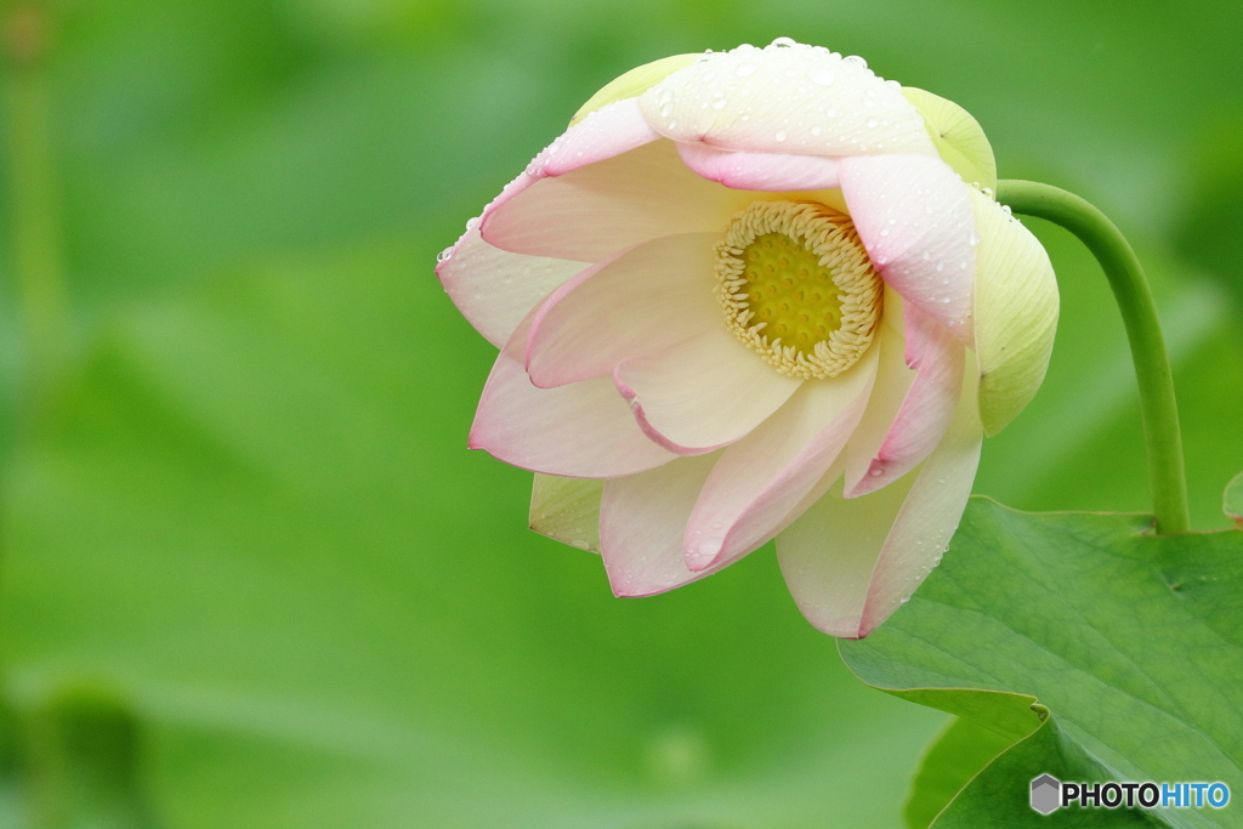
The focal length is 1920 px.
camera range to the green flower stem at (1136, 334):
54.2 centimeters.
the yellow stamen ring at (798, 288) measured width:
5.5 centimeters.
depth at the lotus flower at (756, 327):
56.6 centimeters.
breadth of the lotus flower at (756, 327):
16.9 centimeters.
